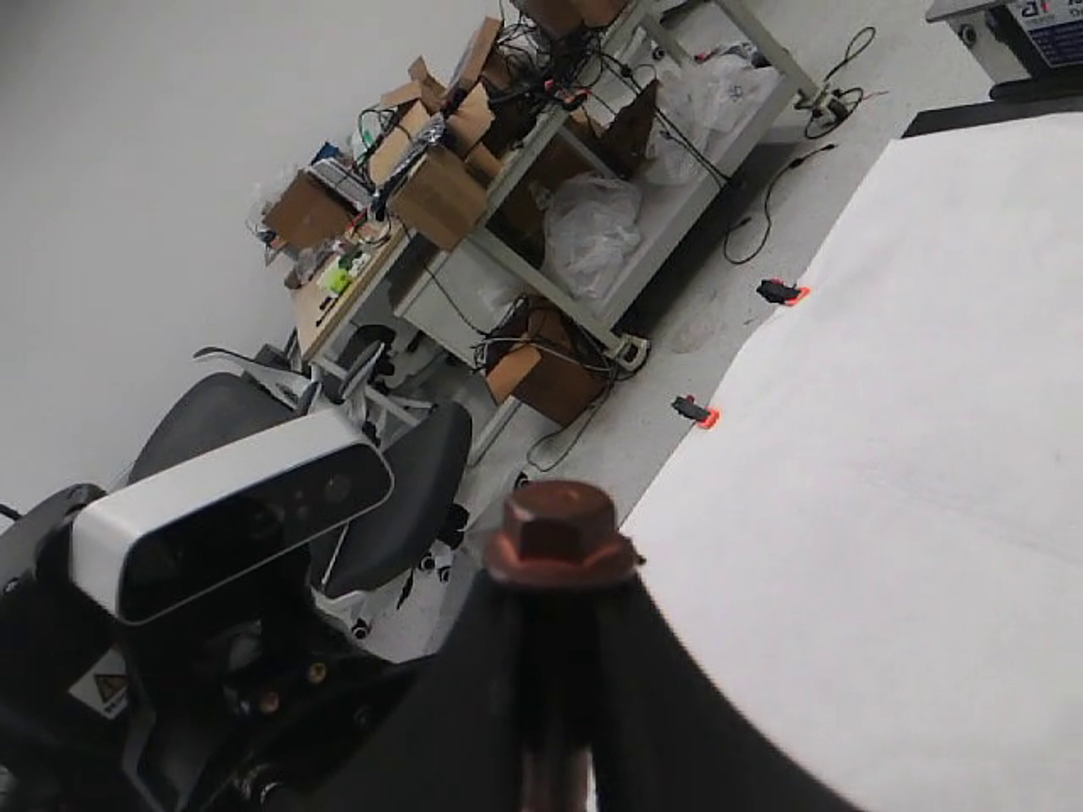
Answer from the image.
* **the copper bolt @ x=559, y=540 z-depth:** 0.11 m
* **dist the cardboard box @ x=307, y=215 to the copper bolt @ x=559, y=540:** 3.51 m
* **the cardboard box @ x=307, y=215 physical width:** 0.24 m
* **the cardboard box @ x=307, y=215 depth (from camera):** 3.41 m
